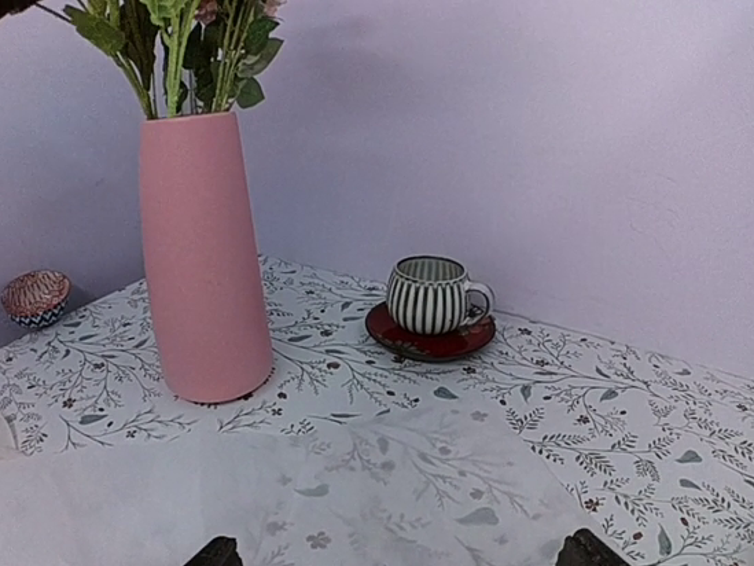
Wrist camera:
[request] Which direction, left or right in the image, do you nudge the vase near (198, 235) to move it nearer the cream mug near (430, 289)?
[reply] right
[request] For the vase to have a smaller x coordinate than the cream mug, which way must the x-axis increase across the image: left or right?
[reply] right
